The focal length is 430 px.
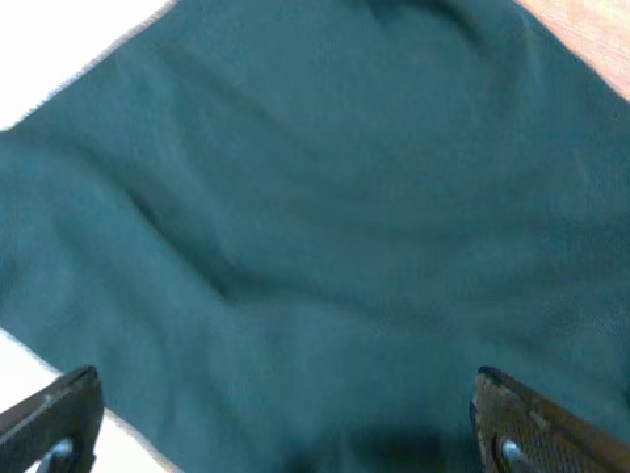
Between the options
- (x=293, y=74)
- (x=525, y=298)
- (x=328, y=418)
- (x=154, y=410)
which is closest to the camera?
(x=154, y=410)

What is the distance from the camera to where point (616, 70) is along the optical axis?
33.2 cm

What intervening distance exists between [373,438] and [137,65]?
25.6 centimetres

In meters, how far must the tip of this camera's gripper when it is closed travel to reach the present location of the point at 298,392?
0.154

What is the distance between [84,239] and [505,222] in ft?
0.851

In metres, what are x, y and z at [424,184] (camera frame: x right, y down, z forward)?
(0.070, -0.033, 0.277)

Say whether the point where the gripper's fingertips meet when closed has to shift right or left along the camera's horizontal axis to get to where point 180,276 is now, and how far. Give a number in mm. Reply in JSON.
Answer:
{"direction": "left", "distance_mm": 68}

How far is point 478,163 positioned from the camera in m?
0.290

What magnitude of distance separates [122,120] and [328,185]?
0.125m

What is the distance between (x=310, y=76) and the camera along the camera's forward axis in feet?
0.878

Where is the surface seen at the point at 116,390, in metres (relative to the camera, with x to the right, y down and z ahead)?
(-0.104, 0.081, 0.216)

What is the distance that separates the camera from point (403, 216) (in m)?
0.271

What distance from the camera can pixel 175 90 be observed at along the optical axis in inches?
9.66

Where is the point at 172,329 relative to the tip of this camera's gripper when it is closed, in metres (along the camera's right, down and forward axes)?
(-0.071, 0.016, 0.132)

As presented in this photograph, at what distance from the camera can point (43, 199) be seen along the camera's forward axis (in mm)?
219

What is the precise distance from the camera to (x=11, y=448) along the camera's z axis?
2.45 inches

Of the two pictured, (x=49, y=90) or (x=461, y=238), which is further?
(x=461, y=238)

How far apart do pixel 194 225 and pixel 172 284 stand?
0.035m

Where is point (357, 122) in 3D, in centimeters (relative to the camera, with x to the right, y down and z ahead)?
(2.7, -7.2, 27.2)

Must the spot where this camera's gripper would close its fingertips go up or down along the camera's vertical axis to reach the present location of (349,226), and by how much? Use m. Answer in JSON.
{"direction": "up", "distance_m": 0.040}

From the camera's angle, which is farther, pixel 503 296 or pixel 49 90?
pixel 503 296

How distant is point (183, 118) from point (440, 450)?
0.248 metres

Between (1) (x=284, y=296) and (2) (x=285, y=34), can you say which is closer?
(1) (x=284, y=296)

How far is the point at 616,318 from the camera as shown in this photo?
0.301m

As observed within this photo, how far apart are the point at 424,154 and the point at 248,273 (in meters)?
0.137

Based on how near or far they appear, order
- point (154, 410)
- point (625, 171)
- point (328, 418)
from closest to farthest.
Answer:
point (154, 410) < point (328, 418) < point (625, 171)

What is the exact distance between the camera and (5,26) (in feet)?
0.743
